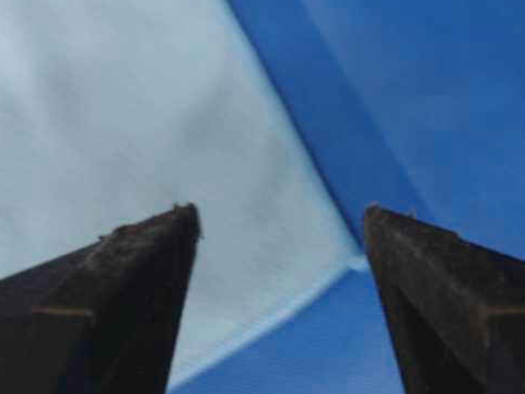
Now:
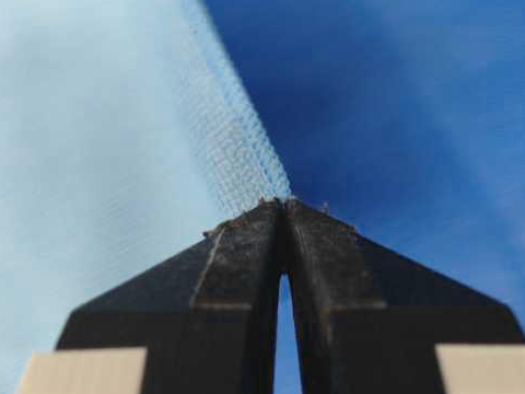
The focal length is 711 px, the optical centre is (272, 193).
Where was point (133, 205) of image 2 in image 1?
hidden
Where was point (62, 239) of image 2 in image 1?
hidden
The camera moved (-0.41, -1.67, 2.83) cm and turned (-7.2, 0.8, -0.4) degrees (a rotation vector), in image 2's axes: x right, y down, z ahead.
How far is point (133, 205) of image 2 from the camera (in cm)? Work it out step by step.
In image 1: hidden, so can't triangulate
Depth ≈ 20.4 cm
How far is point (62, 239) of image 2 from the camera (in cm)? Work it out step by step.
In image 1: hidden, so can't triangulate
Depth ≈ 20.6 cm
